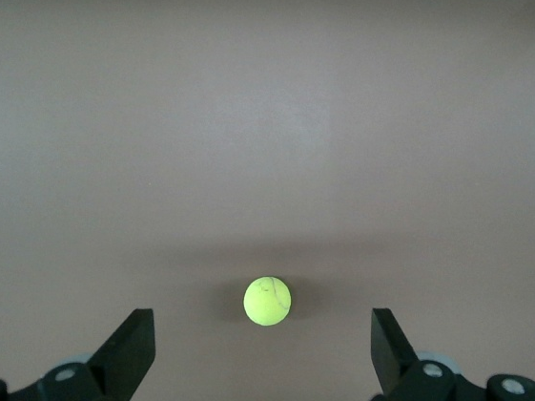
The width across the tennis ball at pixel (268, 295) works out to 6 centimeters.
